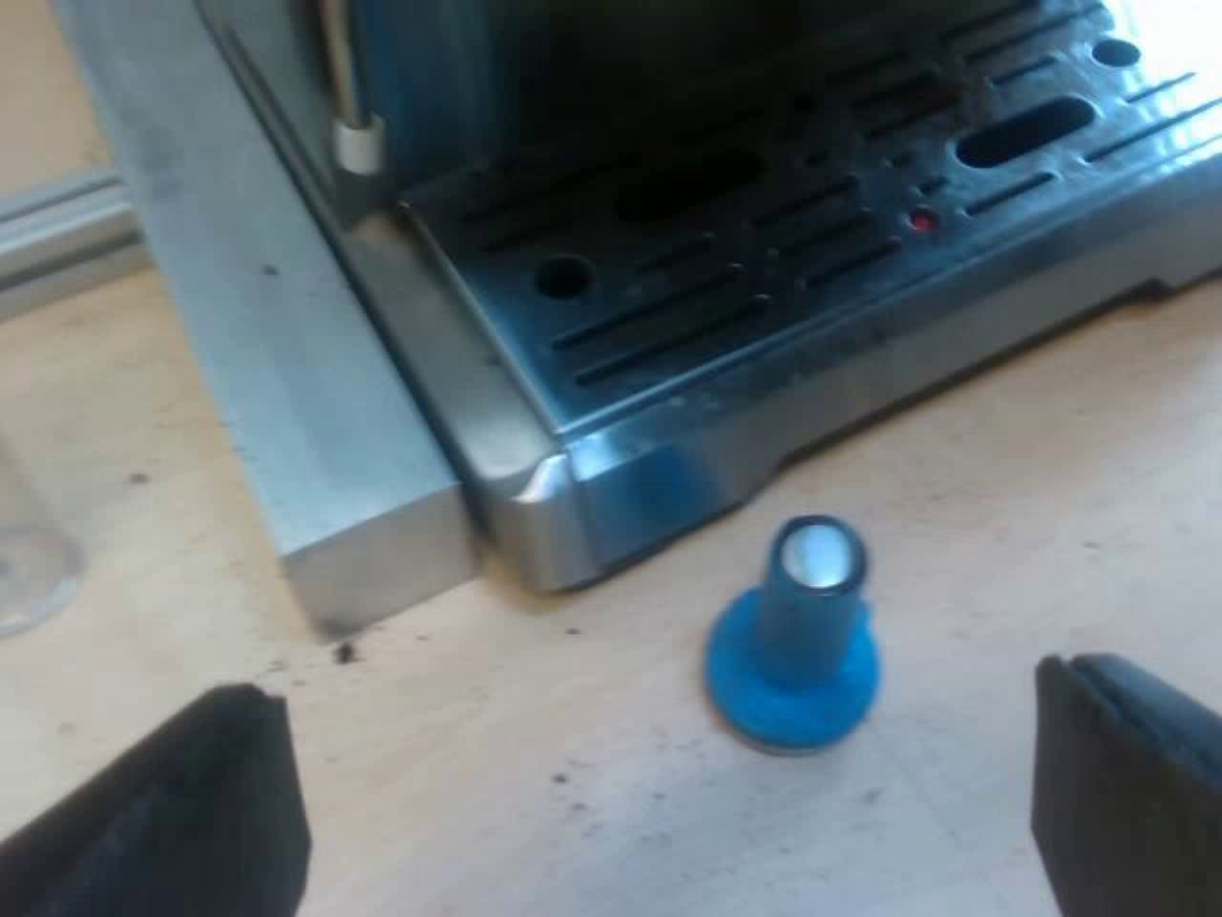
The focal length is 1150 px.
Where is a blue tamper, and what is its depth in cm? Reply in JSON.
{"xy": [793, 640], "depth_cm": 29.8}
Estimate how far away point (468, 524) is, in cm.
33.5
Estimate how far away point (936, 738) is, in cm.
33.3
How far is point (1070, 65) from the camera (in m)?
0.412
